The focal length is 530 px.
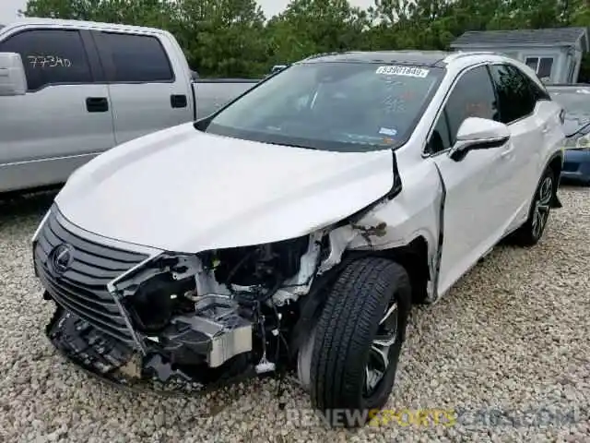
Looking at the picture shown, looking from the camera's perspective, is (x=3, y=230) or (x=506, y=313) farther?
(x=3, y=230)

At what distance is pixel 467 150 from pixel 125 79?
12.3 feet

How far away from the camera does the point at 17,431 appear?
239cm

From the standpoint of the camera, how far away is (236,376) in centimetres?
219

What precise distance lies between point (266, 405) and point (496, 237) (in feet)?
6.92

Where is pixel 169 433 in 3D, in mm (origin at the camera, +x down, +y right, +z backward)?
(963, -573, -2404)

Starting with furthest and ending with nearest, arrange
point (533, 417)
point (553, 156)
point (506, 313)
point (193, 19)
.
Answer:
point (193, 19) → point (553, 156) → point (506, 313) → point (533, 417)

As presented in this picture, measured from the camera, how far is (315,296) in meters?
2.32

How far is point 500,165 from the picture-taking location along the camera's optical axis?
348 cm

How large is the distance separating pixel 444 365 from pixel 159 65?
14.2 ft

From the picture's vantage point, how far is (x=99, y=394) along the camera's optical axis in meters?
2.62

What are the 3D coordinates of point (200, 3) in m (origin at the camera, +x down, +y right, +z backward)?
(-9.18, -3.98, -22.22)

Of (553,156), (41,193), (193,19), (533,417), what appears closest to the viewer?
(533,417)

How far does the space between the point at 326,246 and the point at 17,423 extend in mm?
1645

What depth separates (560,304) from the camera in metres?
3.74

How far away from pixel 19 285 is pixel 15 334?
27.8 inches

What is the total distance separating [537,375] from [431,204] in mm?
1147

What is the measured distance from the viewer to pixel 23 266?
4.07 metres

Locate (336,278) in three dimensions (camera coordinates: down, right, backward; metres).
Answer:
(0.26, 0.19, -2.40)

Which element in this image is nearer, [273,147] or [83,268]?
[83,268]

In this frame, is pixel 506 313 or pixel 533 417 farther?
pixel 506 313

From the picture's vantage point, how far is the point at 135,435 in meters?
2.38

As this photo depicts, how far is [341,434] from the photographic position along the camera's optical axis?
7.89ft
